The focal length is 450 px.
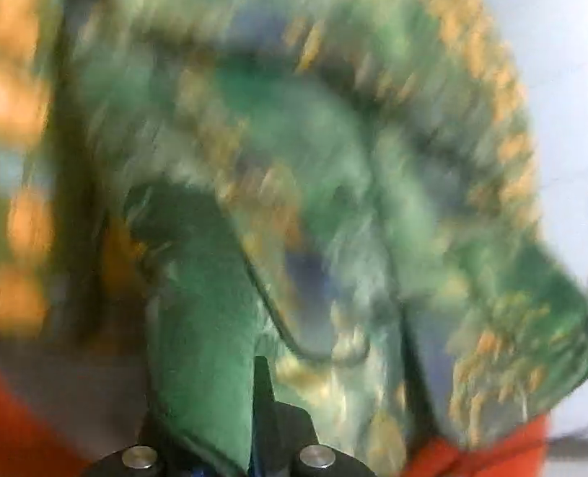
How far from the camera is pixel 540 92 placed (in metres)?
1.483

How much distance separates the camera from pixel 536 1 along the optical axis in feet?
4.876

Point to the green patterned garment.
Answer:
(300, 126)

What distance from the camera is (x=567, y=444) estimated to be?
1126 millimetres

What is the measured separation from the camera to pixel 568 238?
1366mm

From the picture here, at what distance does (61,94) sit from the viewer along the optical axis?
0.149 m

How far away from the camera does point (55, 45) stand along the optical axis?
0.496 feet

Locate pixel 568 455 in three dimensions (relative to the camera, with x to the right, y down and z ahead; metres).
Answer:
(0.922, 0.666, 1.114)

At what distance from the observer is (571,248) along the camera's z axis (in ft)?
4.448

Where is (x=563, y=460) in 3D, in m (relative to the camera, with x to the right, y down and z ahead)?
(0.912, 0.689, 1.122)

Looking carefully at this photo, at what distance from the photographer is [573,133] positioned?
1.377 meters
